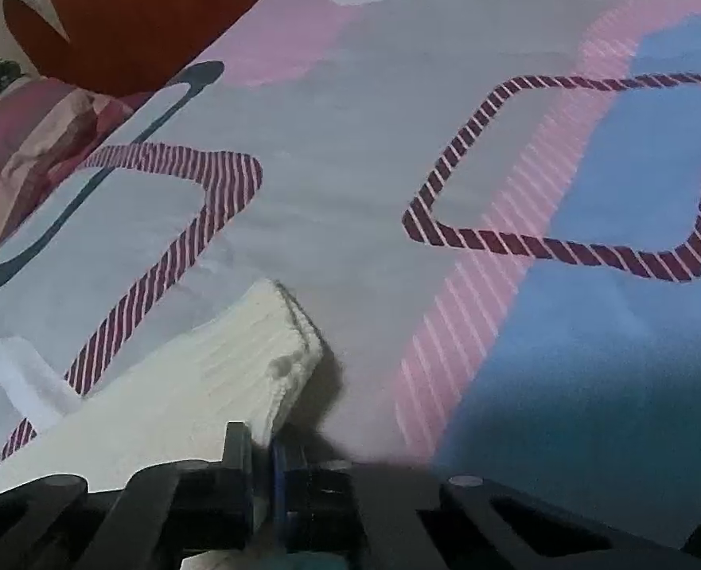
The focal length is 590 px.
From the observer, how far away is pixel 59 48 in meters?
1.393

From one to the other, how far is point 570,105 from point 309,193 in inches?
4.64

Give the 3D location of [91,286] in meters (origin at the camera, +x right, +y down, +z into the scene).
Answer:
(-0.127, 0.001, 0.272)

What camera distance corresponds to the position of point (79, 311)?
0.261 m

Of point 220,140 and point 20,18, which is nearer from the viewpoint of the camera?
point 220,140

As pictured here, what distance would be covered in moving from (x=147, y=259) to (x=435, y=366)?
161 mm

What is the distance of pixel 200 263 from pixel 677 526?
204 millimetres

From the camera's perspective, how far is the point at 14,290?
0.314 metres

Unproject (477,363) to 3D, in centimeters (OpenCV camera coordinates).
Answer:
(3.6, 2.1, 16.0)

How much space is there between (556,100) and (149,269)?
0.196m

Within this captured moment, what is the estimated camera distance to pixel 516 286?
0.567ft

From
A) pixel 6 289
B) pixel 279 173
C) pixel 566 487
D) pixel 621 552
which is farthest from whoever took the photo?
pixel 6 289

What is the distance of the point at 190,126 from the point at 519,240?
0.256 metres

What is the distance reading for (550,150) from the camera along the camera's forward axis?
8.25 inches

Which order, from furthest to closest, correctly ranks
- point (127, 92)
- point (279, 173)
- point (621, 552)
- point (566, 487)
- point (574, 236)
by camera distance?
point (127, 92) → point (279, 173) → point (574, 236) → point (566, 487) → point (621, 552)

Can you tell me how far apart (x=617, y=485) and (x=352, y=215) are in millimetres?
143

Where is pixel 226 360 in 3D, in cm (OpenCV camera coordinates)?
(-4.1, 2.5, 19.4)

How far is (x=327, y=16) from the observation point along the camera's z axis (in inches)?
16.08

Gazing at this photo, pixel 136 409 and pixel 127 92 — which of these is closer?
pixel 136 409

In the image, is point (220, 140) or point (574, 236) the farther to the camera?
point (220, 140)

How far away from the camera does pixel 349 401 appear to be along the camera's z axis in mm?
168

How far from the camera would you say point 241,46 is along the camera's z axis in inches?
17.62

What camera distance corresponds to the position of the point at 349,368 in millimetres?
176
